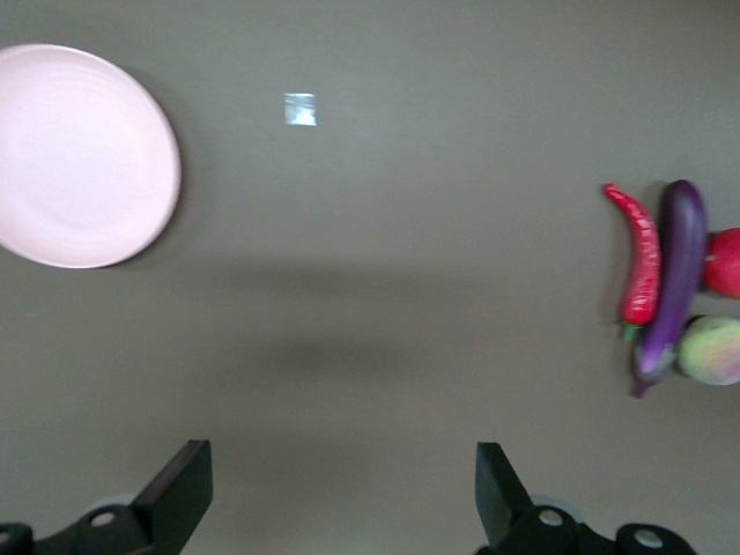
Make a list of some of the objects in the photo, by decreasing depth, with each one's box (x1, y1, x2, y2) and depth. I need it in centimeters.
red chili pepper: [604, 184, 661, 339]; 49.5 cm
green purple round vegetable: [676, 316, 740, 385]; 48.5 cm
purple eggplant: [634, 180, 708, 398]; 47.2 cm
small silver square sticker: [284, 92, 317, 126]; 44.1 cm
pink plate: [0, 45, 180, 268]; 43.2 cm

